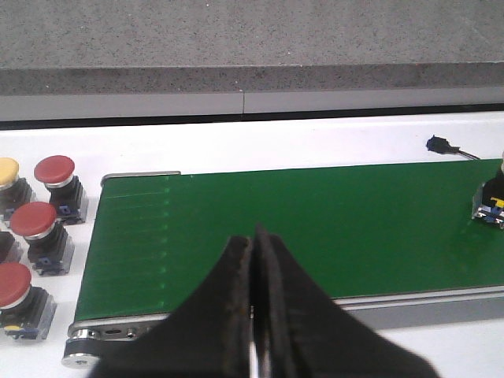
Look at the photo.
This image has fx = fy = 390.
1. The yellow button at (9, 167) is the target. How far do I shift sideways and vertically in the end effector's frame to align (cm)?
left by 24.0 centimetres, then down by 6.1 centimetres
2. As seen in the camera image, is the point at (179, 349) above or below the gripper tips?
below
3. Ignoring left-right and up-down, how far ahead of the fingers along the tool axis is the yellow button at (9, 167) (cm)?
~27.8 centimetres
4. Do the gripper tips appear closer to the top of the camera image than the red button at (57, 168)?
no
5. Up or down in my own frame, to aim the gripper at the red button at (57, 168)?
down
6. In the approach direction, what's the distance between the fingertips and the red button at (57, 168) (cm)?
~27.8 centimetres
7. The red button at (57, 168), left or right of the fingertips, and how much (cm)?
left by 19.4 centimetres
